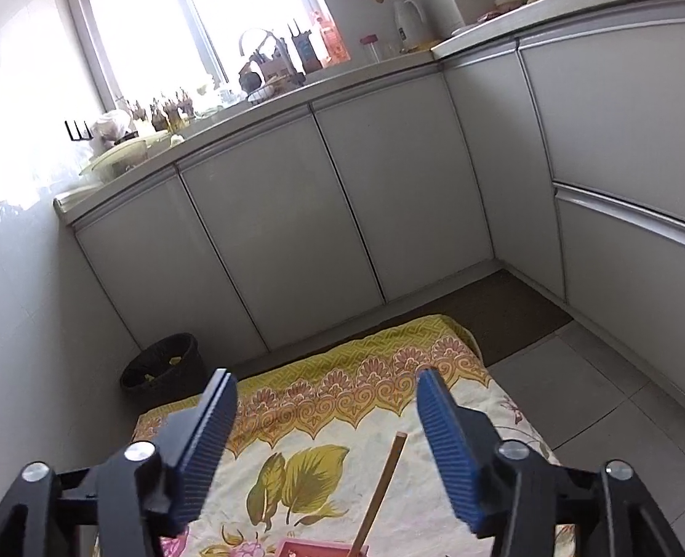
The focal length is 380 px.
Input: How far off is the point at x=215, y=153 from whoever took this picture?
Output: I'd say 95.4 cm.
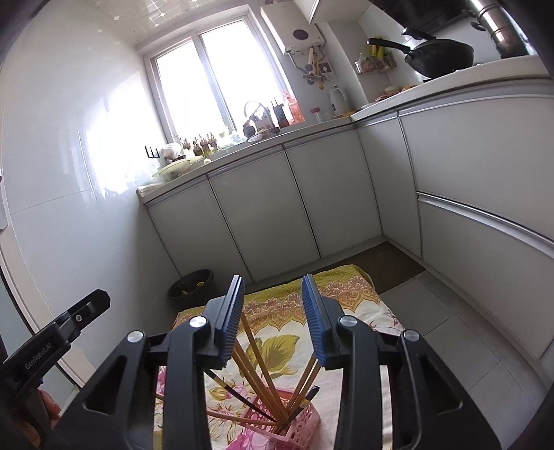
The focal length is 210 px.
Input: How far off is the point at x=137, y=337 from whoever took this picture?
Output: I'd say 6.4 cm.
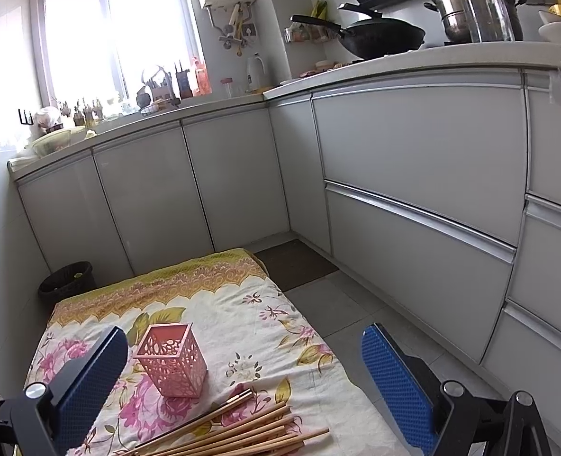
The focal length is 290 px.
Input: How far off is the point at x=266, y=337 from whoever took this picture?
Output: I'd say 50.2 cm.
